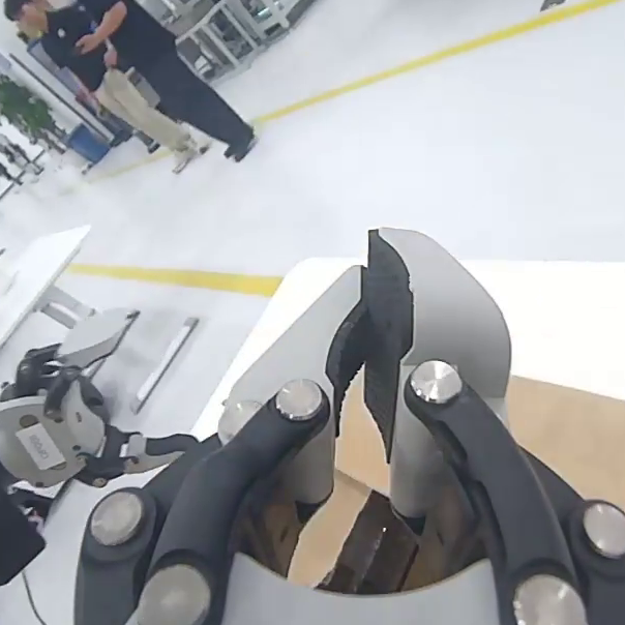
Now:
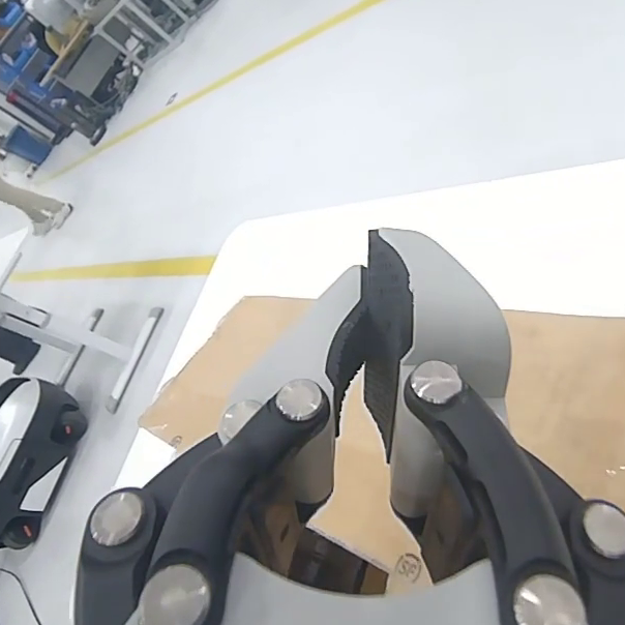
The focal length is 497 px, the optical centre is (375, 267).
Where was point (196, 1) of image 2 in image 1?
[267, 32]
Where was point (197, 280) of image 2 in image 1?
[235, 298]
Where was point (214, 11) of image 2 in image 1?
[283, 44]
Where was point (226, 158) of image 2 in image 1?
[277, 184]
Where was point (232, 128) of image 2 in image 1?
[286, 156]
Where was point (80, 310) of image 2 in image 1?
[117, 309]
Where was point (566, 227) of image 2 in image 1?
[610, 313]
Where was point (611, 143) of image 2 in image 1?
out of view
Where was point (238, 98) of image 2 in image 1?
[296, 129]
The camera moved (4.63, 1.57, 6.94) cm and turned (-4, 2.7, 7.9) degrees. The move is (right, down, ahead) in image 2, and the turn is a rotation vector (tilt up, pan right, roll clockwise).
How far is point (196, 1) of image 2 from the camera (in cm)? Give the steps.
Match in image 1: (267, 32)
Lens distortion: small
With the camera's turn undone = (267, 32) rotated by (4, -2.7, -7.9) degrees = (202, 5)
Parallax in x = 202 - 196 = 6 px, too small to triangulate
Estimated depth ~ 482.3 cm
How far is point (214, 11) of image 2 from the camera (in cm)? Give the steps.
Match in image 1: (283, 44)
Lens distortion: small
With the camera's turn undone = (283, 44) rotated by (4, -2.7, -7.9) degrees = (221, 15)
Parallax in x = 221 - 214 = 7 px, too small to triangulate
Estimated depth ~ 446.8 cm
